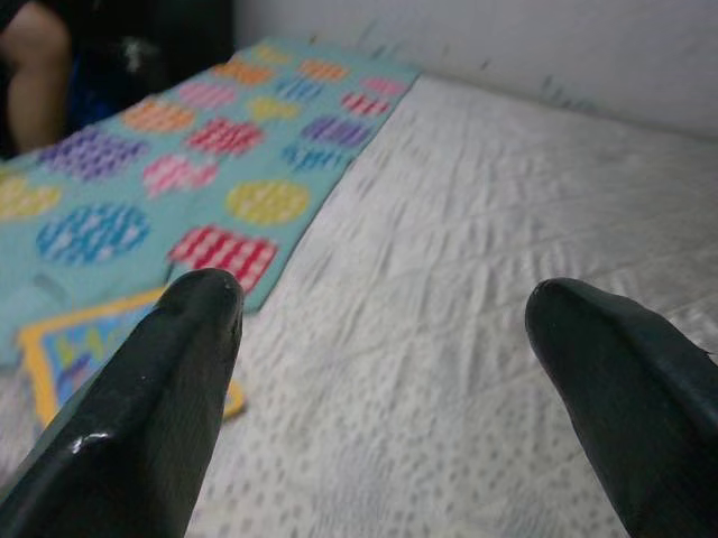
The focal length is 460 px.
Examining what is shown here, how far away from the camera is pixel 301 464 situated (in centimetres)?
40.0

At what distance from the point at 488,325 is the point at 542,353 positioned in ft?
1.581

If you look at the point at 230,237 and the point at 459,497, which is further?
the point at 230,237

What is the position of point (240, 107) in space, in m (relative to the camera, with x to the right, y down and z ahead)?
(-0.264, -0.346, 0.954)

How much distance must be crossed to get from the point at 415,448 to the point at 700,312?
50.6cm

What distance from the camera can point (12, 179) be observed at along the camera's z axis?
0.653 meters

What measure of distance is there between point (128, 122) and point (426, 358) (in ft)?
2.312

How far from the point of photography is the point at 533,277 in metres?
0.652

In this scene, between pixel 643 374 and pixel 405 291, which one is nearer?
pixel 643 374

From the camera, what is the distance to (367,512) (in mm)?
375

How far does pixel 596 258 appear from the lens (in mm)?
720

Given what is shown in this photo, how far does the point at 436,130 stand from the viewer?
3.361ft

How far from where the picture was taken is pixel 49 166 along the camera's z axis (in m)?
0.691

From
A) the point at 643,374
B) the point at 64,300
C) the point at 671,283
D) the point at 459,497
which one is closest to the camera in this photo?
the point at 643,374

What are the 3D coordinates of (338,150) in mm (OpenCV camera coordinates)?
(-52, -230, 871)

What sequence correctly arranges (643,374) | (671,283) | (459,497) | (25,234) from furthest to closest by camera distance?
(671,283) > (25,234) > (459,497) > (643,374)

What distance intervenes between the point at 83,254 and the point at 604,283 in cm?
71.1

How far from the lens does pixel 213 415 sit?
0.083m

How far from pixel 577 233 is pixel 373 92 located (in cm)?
63.8

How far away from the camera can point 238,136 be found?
85.5cm

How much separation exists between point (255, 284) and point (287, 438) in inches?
8.23

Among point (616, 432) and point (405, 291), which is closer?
point (616, 432)

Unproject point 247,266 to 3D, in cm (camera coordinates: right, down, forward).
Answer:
(-15.2, -0.6, 58.3)
